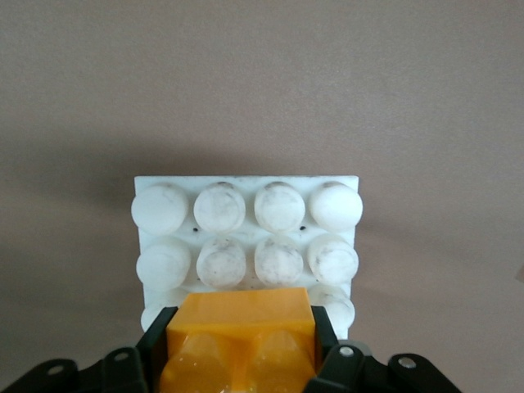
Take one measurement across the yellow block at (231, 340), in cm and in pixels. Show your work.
Real size ≈ 6.1 cm
Edges: (168, 340), (313, 340)
Apparent size = 313 − 168 = 145 px
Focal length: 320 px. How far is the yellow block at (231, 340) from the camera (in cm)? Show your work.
Depth = focal length × real size ÷ apparent size = 320 × 6.1 ÷ 145 = 13.5 cm
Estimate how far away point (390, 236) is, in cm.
19.9
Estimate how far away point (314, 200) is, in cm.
17.1
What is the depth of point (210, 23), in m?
0.167
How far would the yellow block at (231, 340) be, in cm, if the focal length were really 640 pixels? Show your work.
Depth = focal length × real size ÷ apparent size = 640 × 6.1 ÷ 145 = 26.9 cm
